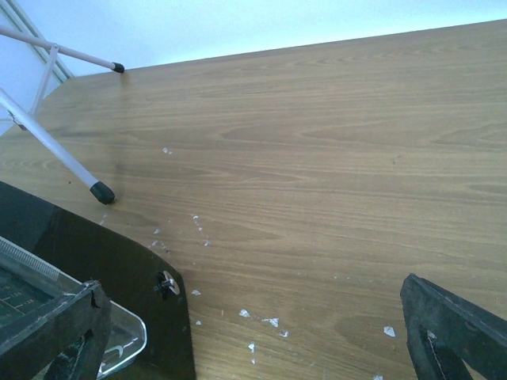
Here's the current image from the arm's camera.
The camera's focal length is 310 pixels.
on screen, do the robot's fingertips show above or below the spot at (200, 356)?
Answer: above
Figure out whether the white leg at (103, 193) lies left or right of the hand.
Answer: left
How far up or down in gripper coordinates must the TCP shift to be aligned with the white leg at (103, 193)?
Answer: 9.4 cm down
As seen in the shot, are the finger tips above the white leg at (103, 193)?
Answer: no
